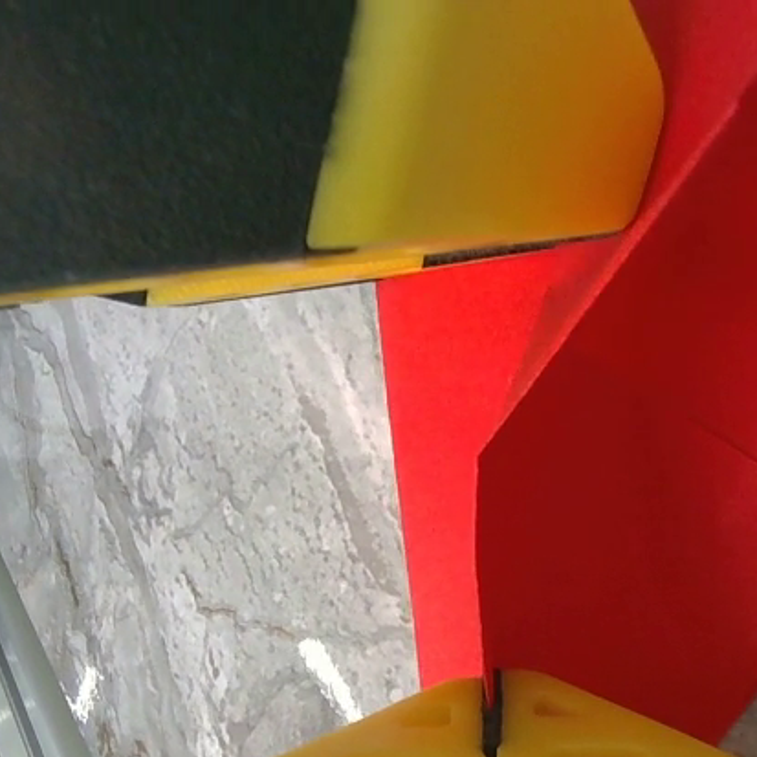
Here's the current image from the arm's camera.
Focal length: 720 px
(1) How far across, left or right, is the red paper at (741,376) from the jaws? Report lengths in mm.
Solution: With respect to the gripper tips, the lateral displacement of the red paper at (741,376) is 30 millimetres to the right.
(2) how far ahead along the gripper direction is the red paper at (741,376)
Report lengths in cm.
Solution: The gripper's remaining advance to be level with the red paper at (741,376) is 1.3 centimetres.
